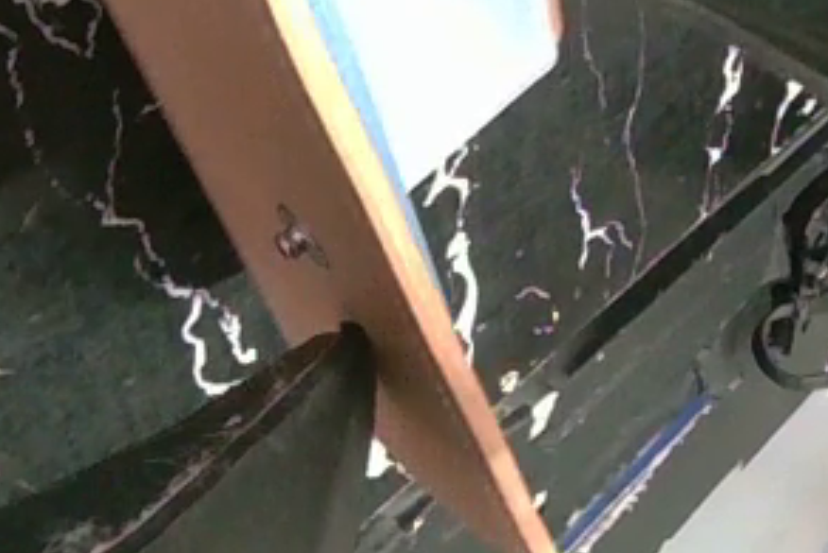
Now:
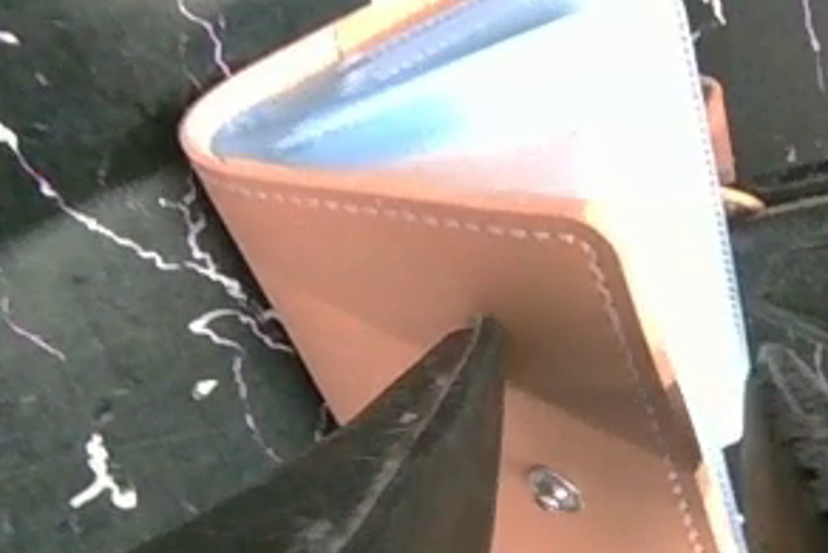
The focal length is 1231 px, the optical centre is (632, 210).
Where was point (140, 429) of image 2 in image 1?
out of view
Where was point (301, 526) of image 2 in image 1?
on the gripper
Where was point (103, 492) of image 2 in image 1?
out of view
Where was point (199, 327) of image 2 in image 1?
out of view
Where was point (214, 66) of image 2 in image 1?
out of view
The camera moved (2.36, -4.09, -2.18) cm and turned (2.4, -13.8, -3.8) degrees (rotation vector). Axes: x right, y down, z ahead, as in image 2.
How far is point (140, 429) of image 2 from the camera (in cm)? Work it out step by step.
Same point in image 1: out of view, so can't triangulate
Depth by eye ≈ 18.7 cm
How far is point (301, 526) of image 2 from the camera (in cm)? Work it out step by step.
Same point in image 1: it moves with the camera, so can't triangulate
Depth by eye ≈ 8.6 cm
